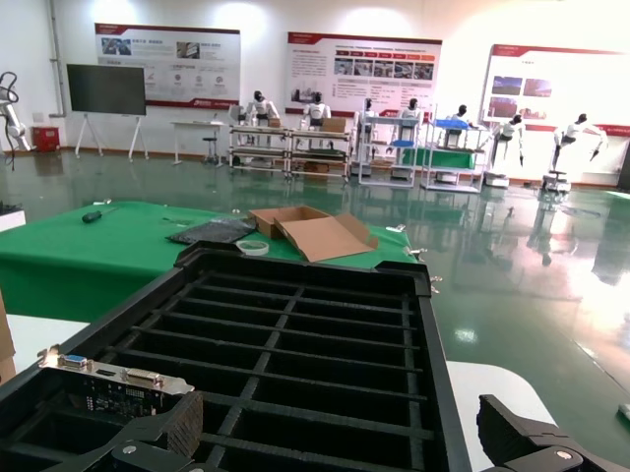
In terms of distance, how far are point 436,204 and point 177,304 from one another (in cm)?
587.7

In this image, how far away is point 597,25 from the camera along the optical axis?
21.865 ft

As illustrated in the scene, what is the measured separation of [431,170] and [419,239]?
269.2cm

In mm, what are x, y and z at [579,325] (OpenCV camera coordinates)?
(1988, 664, 2891)

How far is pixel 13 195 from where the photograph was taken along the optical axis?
14.313 ft

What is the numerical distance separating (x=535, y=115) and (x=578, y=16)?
5.769 feet

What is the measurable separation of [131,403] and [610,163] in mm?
8865

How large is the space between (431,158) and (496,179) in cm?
153.9

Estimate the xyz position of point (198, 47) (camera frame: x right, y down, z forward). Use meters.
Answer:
(-2.237, -3.605, 7.223)

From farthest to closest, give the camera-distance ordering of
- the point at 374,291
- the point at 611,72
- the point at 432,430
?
the point at 611,72
the point at 374,291
the point at 432,430

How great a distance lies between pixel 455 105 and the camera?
724.9cm

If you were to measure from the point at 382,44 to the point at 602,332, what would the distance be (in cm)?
613.6

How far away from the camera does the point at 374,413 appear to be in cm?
32.7

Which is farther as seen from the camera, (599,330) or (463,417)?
(599,330)

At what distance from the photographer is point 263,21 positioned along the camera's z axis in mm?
7183

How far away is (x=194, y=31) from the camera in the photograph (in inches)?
281.75

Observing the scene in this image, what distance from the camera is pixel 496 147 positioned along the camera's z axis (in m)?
7.06

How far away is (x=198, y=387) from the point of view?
0.35 m

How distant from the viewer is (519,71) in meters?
6.86

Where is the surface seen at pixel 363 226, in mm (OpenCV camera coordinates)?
(153, -39, 1265)

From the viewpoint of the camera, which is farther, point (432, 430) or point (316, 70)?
point (316, 70)

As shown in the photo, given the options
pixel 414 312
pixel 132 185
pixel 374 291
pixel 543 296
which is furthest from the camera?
pixel 132 185

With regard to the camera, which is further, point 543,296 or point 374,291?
point 543,296
